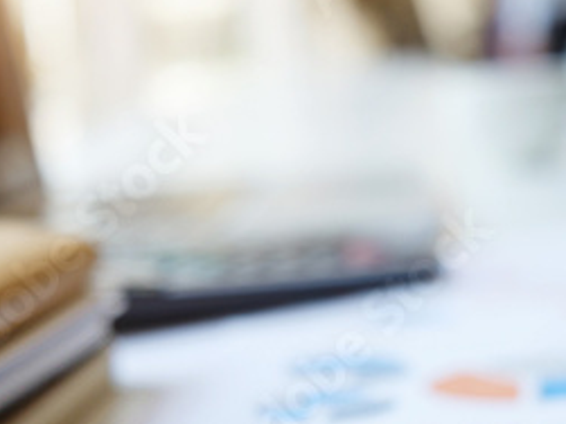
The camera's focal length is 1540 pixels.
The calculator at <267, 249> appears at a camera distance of 0.59 m.
